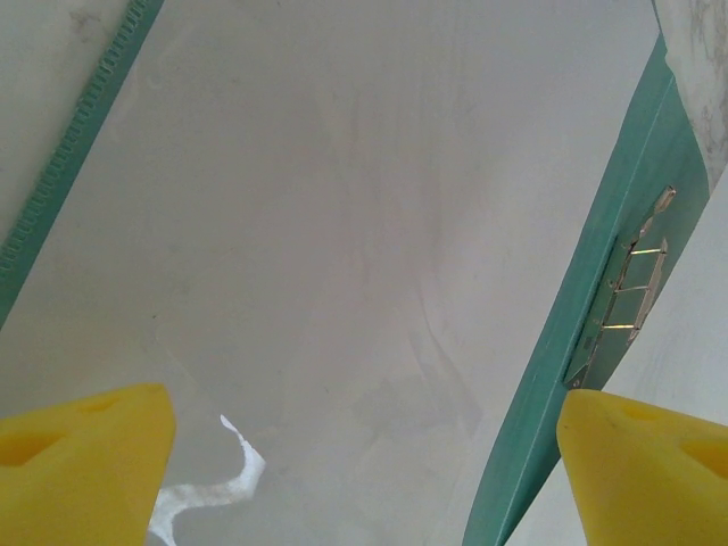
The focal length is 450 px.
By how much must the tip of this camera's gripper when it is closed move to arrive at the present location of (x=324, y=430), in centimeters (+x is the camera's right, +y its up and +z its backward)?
(-1.4, -2.5, -5.6)

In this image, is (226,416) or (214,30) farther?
(226,416)

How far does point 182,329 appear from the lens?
0.11 meters

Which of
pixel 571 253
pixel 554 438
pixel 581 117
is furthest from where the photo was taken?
pixel 554 438

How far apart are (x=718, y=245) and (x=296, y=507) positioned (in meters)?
0.47

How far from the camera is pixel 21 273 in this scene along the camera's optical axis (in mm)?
91

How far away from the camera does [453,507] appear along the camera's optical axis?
21.3 centimetres

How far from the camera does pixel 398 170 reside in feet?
0.49

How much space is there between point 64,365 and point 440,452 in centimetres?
15.3

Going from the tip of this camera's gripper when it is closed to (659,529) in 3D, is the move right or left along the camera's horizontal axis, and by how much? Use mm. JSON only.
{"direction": "right", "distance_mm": 42}

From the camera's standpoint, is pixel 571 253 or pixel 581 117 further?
pixel 571 253

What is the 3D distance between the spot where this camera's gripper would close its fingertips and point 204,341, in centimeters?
5.0

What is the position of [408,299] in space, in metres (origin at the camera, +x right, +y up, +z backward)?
(0.017, -0.011, -0.165)

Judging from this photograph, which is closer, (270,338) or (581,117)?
(270,338)

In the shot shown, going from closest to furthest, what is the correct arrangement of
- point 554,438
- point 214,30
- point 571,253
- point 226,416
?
point 214,30 < point 226,416 < point 571,253 < point 554,438

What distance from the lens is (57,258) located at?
9.4 cm

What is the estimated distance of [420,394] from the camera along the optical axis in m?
0.18

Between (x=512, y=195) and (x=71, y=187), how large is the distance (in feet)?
0.53

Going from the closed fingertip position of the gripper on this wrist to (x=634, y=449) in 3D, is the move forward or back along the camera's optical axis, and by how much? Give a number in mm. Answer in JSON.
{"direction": "back", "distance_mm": 26}

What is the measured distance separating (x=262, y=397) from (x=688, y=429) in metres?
0.10

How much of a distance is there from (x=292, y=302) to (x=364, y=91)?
0.220 ft

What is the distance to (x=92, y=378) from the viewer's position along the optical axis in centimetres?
10.3

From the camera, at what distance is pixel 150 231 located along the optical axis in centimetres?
10.5

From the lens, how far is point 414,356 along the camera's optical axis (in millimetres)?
173

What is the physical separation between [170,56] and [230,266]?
0.05m

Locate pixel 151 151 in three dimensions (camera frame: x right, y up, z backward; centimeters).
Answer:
(-4.8, 2.7, -10.1)

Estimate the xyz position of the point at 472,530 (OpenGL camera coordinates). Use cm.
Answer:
(5.7, -13.5, -22.9)
